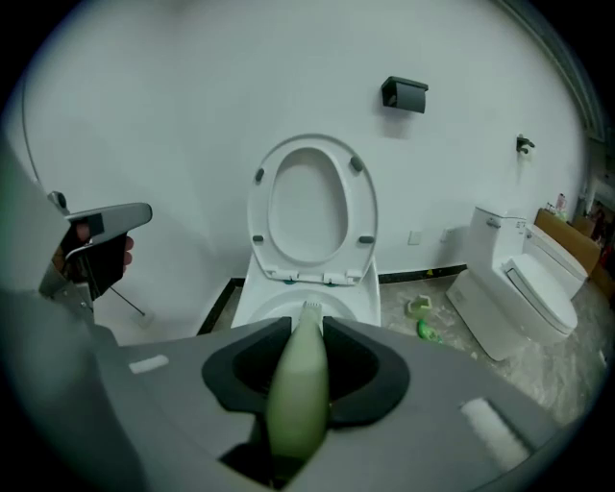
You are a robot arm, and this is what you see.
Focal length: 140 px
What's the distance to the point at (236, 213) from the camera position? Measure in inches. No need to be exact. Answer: 29
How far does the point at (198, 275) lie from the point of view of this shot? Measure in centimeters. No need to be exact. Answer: 71
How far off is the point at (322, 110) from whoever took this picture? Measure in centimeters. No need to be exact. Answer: 47
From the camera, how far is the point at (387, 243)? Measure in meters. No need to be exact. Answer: 0.75
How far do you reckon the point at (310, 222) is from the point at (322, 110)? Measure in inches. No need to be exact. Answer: 20
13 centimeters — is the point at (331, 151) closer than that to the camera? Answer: no
